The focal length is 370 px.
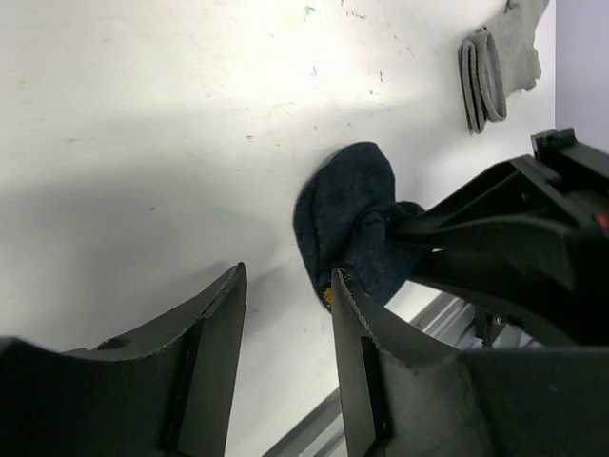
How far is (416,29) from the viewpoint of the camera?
264 millimetres

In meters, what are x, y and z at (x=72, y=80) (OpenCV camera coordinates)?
(-0.075, -0.049, 0.119)

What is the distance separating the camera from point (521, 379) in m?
0.032

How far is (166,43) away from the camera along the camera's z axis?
140mm

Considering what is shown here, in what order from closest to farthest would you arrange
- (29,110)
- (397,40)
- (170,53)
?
(29,110), (170,53), (397,40)

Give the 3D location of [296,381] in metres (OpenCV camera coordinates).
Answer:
(-0.004, 0.082, 0.204)

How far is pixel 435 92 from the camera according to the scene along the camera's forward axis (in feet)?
0.952

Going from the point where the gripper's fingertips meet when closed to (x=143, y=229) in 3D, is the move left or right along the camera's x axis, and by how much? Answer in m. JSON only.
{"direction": "left", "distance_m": 0.054}

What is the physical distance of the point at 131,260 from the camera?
13.7cm

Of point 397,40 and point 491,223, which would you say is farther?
point 397,40

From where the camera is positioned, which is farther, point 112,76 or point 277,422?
point 277,422

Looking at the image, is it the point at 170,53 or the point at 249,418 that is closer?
the point at 170,53

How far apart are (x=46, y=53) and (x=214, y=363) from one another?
0.107 m

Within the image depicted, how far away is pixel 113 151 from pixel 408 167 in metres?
0.201

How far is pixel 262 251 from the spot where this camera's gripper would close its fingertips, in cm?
3.5

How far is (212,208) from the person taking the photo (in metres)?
0.160

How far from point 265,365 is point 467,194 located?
0.140 metres

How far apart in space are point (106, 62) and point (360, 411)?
0.133 meters

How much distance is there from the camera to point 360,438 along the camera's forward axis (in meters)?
0.076

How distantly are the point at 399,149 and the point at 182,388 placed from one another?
0.742 ft

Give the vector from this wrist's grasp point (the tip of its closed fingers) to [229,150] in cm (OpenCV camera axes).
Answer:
(-2.6, -5.3, 1.4)

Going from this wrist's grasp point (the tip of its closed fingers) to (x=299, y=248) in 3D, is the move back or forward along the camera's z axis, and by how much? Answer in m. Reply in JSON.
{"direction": "forward", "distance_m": 0.048}

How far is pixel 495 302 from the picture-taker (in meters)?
0.174

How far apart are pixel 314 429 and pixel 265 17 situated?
0.222m

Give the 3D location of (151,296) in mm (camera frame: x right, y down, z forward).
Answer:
(-59, 25, 144)

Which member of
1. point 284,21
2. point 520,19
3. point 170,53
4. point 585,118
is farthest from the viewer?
point 585,118

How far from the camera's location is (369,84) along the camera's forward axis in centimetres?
23.0
